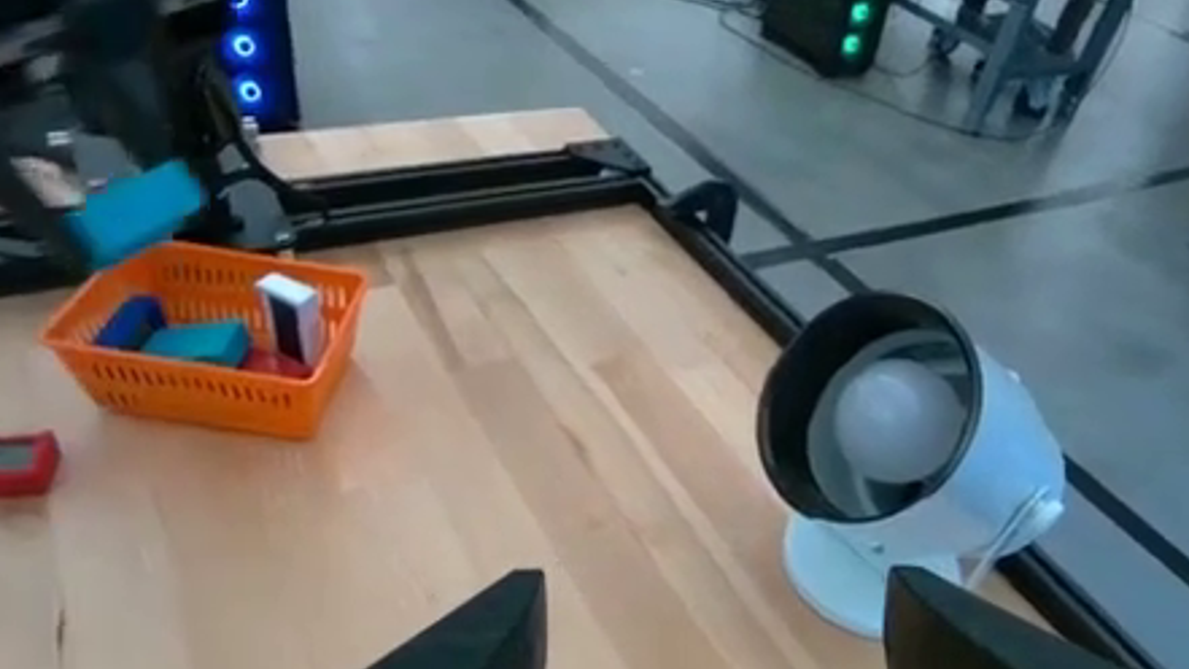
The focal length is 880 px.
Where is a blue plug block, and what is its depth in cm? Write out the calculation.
Pixel: (136, 211)
Opposite edges: (79, 239), (196, 184)
Apparent span = √((196 − 79)² + (239 − 184)²) = 129 px
Physical span ≈ 4.3 cm
Depth = focal length × physical span / apparent span = 880 × 4.3 / 129 = 29.3 cm
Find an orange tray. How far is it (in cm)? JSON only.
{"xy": [195, 276], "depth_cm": 55.1}
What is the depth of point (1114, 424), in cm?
210.2
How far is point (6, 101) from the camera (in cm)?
29.9
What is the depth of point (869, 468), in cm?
41.6
